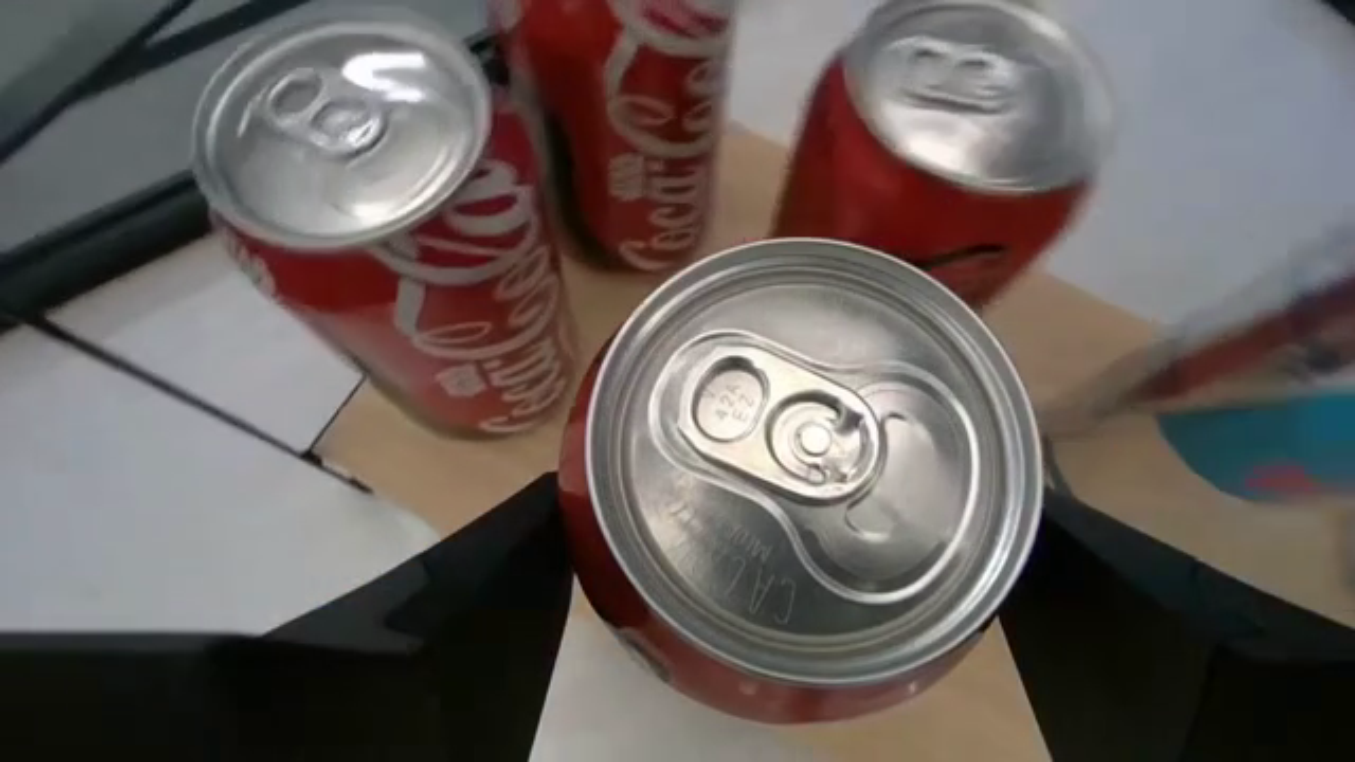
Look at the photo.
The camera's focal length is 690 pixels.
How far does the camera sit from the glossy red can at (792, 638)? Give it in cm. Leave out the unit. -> 7.7
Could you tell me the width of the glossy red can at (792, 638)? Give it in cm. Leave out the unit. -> 5.6
